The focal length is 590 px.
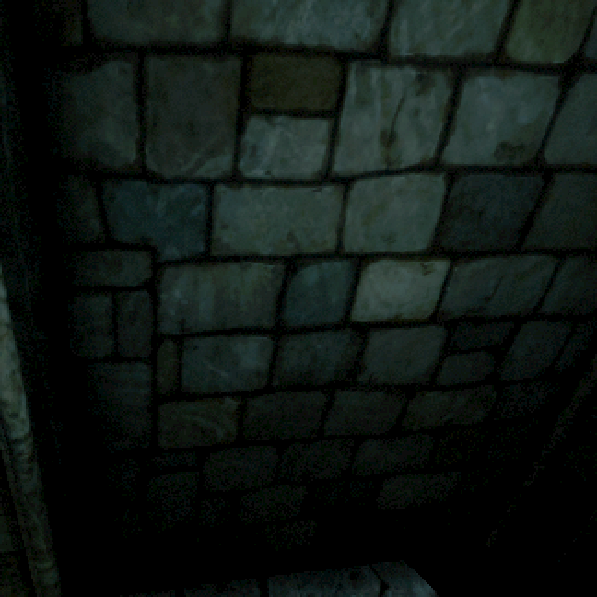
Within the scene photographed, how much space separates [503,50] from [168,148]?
99 centimetres

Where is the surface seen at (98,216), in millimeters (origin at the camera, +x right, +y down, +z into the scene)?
(-600, -248, 1700)

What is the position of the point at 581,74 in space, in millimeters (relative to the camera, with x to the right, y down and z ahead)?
(834, -674, 1782)

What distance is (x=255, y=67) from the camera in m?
1.53

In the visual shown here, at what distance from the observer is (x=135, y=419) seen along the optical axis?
2.30 m

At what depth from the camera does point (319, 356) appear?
2307mm

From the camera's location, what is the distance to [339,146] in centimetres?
174

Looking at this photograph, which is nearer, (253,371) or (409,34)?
(409,34)

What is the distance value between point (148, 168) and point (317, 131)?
50 cm

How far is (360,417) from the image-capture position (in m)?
2.60

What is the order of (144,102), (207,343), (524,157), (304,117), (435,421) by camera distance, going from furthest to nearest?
1. (435,421)
2. (207,343)
3. (524,157)
4. (304,117)
5. (144,102)

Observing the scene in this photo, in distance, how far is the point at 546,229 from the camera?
2.14 metres

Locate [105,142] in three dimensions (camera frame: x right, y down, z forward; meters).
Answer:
(-0.53, -0.43, 1.56)

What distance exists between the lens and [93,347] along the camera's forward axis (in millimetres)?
2010

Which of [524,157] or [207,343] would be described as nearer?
[524,157]

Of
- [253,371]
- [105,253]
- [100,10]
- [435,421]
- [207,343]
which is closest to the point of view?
[100,10]

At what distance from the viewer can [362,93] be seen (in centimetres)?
164

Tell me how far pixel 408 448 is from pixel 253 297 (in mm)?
1246

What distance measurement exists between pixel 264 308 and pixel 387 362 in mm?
609

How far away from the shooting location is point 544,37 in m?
1.67

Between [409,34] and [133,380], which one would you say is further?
[133,380]

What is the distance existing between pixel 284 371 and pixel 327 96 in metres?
1.10

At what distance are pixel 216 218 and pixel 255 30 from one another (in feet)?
1.87
